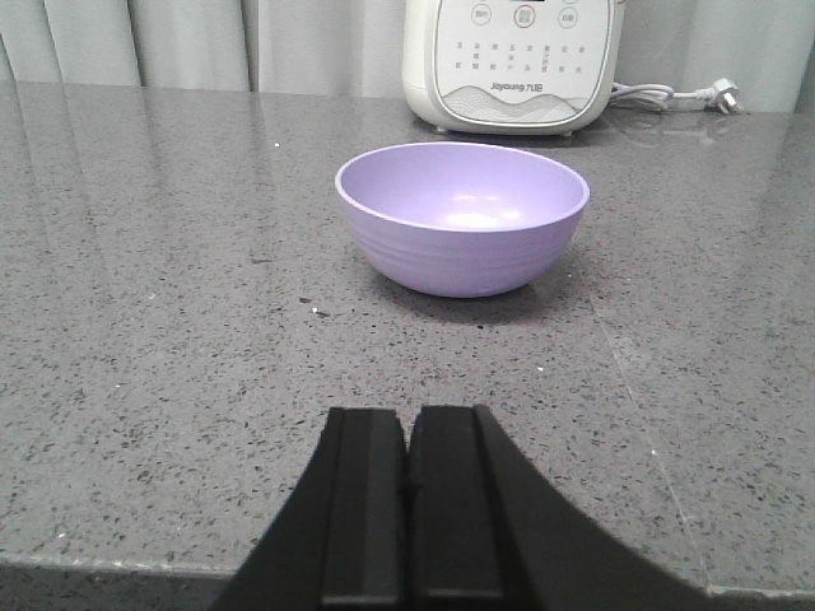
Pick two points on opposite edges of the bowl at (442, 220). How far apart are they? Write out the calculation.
True size ≈ 11.4 cm
Edge pixels: (347, 220), (578, 220)
Size in the image = 578 - 347 = 231 px
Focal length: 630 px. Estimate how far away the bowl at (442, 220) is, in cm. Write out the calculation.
Distance = focal length * true size / size in the image = 630 * 11.4 / 231 = 31.1 cm
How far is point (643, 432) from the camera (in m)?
0.255
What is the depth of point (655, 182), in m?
0.519
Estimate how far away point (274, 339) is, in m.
0.306
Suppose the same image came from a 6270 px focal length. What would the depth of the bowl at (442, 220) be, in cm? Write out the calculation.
Distance = focal length * true size / size in the image = 6270 * 11.4 / 231 = 309.4 cm
